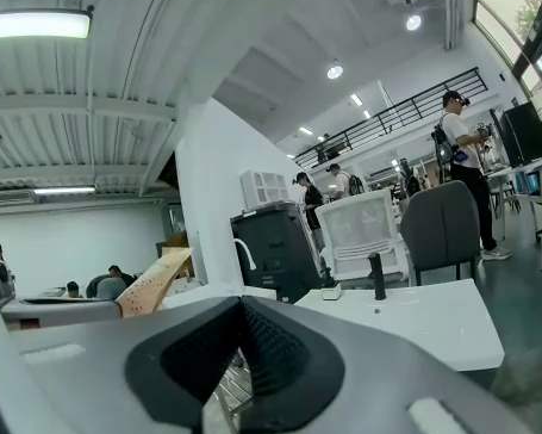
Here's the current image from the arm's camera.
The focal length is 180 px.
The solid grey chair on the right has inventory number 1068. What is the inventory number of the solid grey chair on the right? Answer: 1068
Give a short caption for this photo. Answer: Gripper's view of a busy indoor workspace
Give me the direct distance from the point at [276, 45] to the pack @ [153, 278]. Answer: 19.8 ft
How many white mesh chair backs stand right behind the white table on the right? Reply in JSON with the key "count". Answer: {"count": 1}
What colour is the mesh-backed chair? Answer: The mesh-backed chair is white.
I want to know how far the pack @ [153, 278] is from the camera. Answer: 0.5 ft
